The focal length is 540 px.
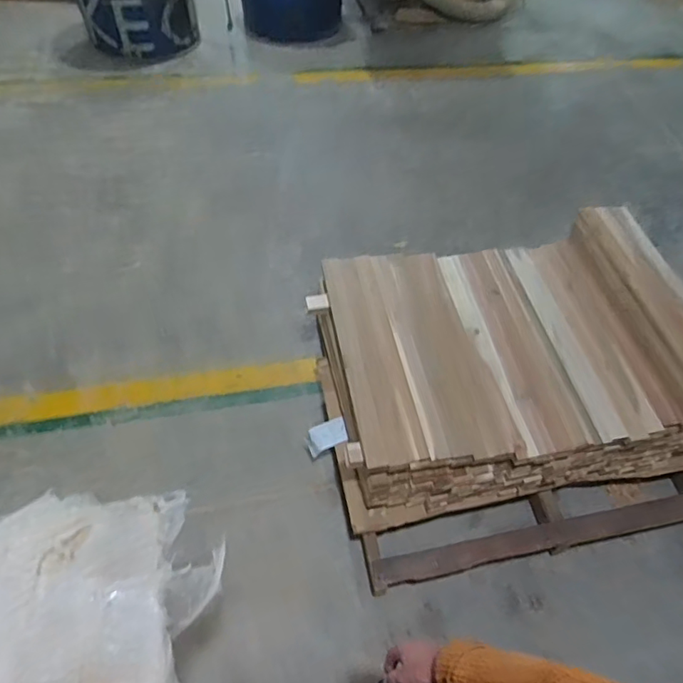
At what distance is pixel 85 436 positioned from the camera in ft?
5.232

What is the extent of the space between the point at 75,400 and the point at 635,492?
5.588 ft

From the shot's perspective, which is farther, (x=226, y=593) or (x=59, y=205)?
(x=59, y=205)

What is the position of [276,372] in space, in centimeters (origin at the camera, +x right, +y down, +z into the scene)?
(-20.1, 10.3, 174.6)

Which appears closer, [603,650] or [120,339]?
[603,650]

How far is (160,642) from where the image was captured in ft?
2.033

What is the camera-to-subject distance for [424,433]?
126.4cm

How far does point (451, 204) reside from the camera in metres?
2.097

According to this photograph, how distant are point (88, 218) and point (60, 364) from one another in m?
0.677

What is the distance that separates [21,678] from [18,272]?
5.606 ft

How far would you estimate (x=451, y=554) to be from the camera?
4.282ft

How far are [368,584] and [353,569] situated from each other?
0.169 feet

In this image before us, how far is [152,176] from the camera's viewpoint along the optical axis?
2.374 m

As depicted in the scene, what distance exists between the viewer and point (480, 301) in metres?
1.538

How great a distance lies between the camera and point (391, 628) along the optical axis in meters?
1.310

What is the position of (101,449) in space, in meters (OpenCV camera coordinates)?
(-0.660, 0.305, 1.544)

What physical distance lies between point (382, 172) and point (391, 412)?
1226 mm

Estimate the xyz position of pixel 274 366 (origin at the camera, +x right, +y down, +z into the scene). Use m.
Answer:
(-0.211, 0.083, 1.758)

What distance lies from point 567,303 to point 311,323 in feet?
2.683

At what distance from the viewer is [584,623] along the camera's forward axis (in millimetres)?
1244

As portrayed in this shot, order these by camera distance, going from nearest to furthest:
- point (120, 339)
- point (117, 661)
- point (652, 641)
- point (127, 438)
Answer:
point (117, 661), point (652, 641), point (127, 438), point (120, 339)

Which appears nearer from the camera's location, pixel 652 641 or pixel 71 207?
pixel 652 641

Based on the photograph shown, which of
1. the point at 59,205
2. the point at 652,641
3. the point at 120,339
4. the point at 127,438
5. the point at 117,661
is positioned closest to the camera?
the point at 117,661
